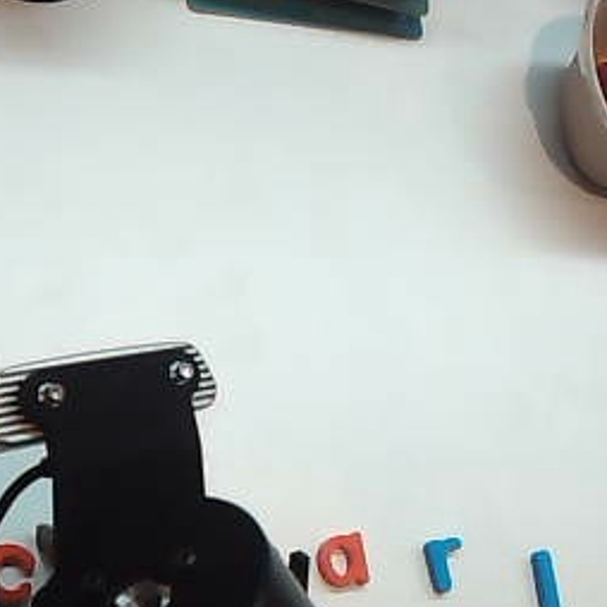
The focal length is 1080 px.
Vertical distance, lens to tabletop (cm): 42.9
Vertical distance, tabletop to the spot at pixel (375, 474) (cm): 0.0
